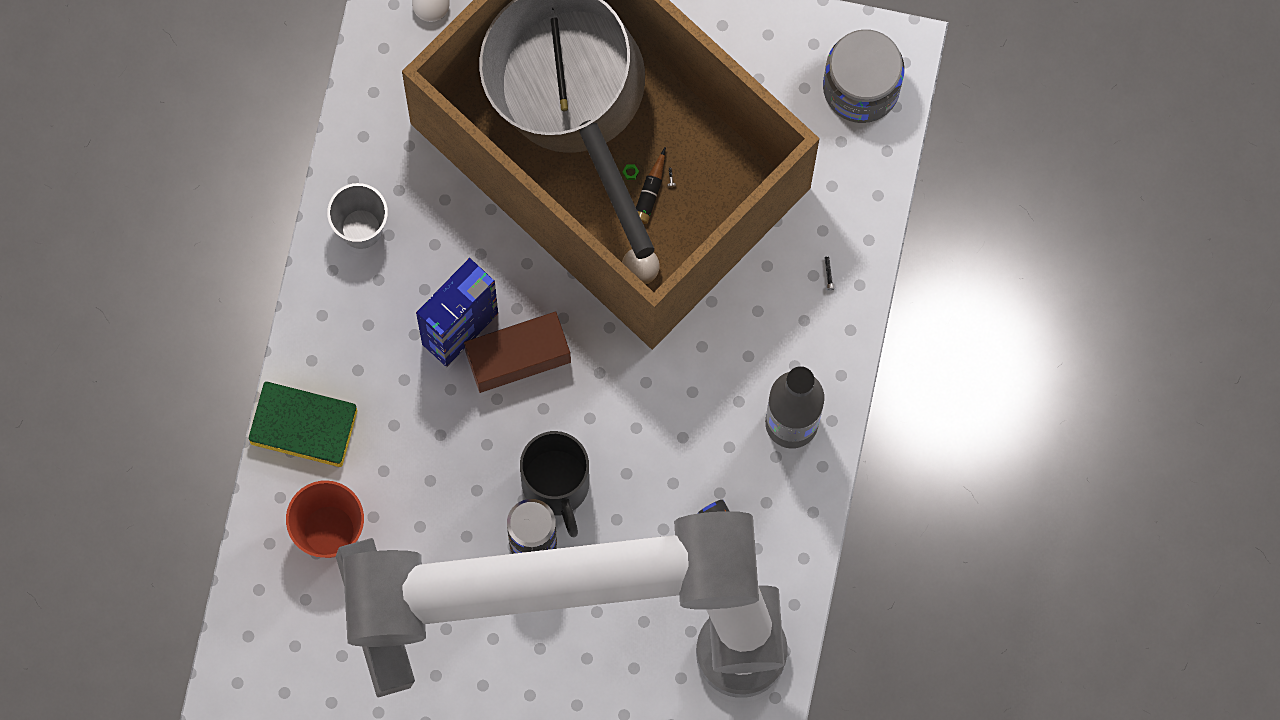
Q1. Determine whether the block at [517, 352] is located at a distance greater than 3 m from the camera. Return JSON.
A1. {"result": true}

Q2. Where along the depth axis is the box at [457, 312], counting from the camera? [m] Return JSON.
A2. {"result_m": 4.86}

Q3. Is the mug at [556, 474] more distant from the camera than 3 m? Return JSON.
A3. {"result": true}

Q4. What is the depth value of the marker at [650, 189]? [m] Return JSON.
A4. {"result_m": 5.04}

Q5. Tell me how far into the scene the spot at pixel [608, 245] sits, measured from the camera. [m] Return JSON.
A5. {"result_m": 5.04}

